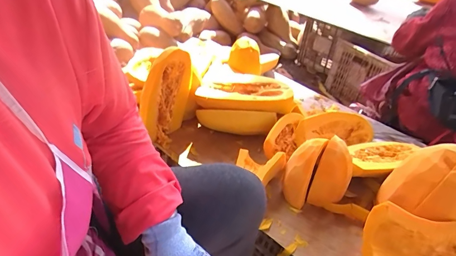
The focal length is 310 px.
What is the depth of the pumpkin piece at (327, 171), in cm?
69.0
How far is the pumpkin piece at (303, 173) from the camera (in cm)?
69.3
